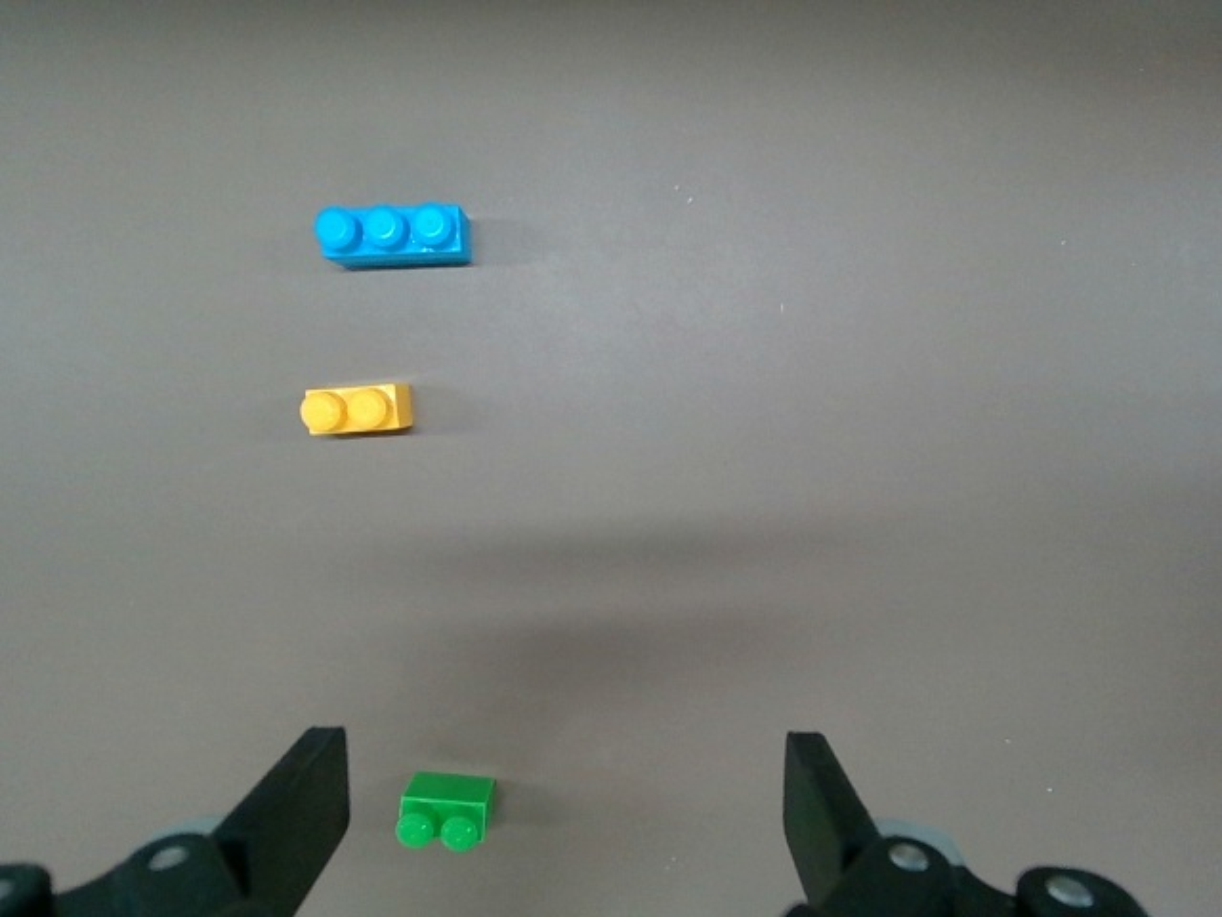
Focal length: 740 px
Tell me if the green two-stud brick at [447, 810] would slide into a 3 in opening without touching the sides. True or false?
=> true
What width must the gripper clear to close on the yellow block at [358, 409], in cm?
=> About 3.2 cm across.
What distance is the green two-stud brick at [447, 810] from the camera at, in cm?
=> 53.3 cm, roughly.
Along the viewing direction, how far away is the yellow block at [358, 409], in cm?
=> The camera is 49.6 cm from the yellow block at [358, 409].
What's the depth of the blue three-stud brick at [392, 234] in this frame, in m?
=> 0.484 m.
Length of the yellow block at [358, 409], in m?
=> It's 0.073 m long.
